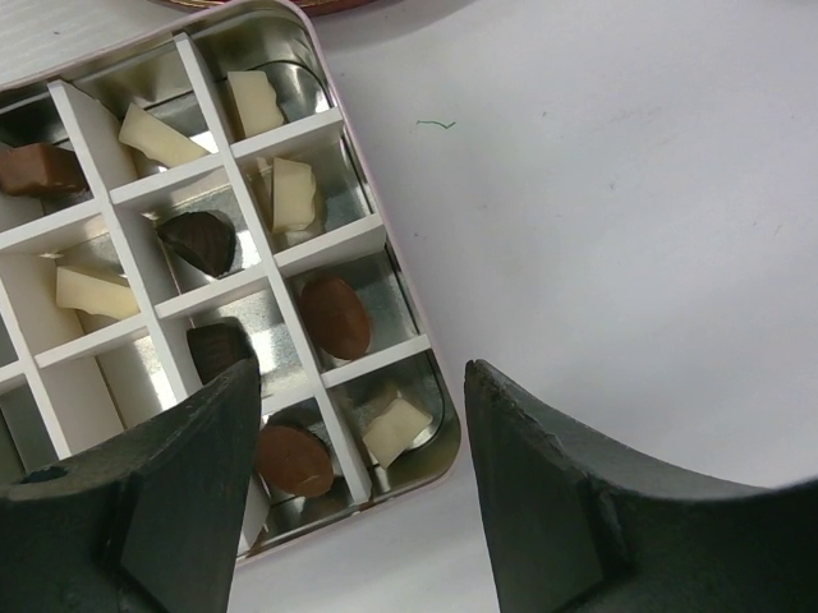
the white divider grid seen at x=17, y=233 forward distance from tips along the gripper's axis ... 5.8 centimetres.
L/R offset from the fingertips to the white divider grid seen at x=17, y=233 ... Left: 11.9 centimetres.
the chocolate seen at x=36, y=169 left/right from fingers ... Left: 11.9 centimetres.
